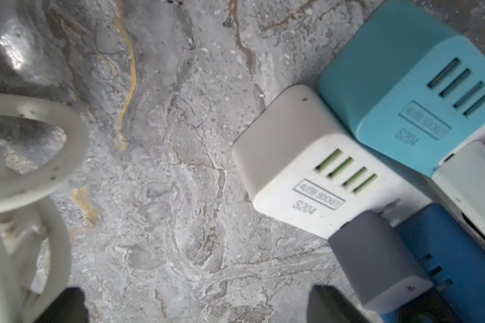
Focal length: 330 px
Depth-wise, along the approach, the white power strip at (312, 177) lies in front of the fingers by 5.4 cm.
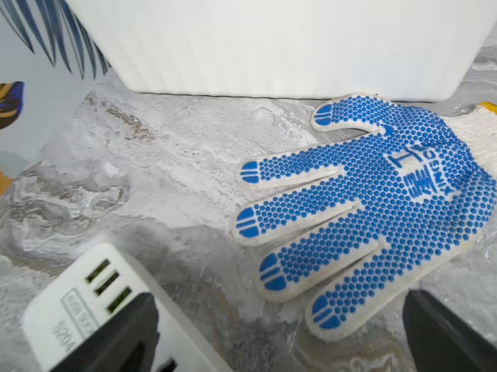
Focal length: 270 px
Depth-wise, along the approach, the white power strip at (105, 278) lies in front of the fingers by 3.4 cm.
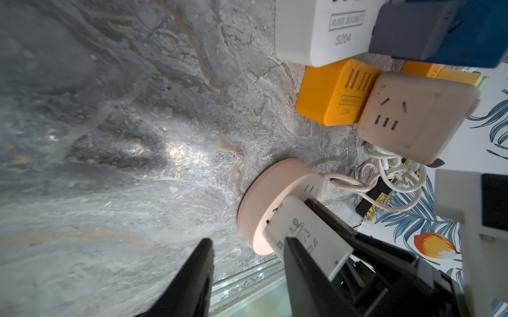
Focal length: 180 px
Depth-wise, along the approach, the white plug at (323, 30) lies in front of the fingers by 5.2 cm.
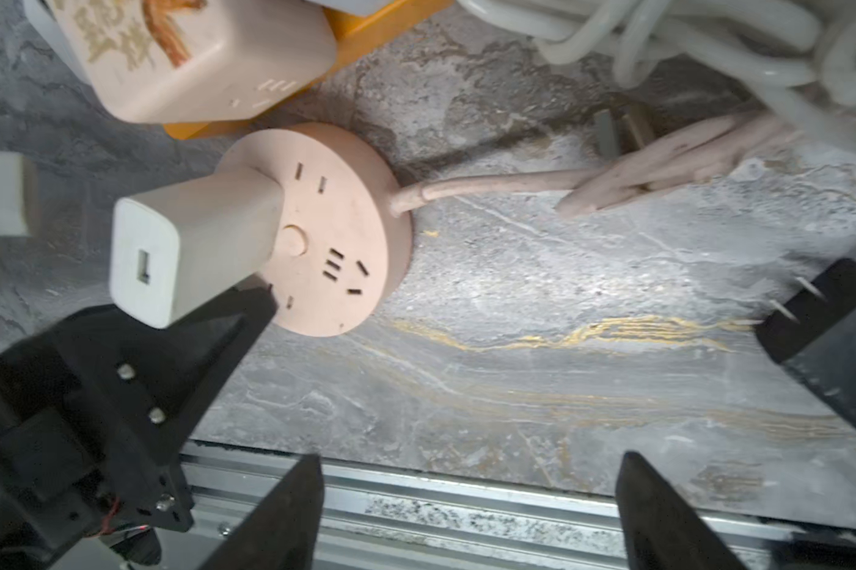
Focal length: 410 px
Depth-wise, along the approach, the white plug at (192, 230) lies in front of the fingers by 7.3 cm.
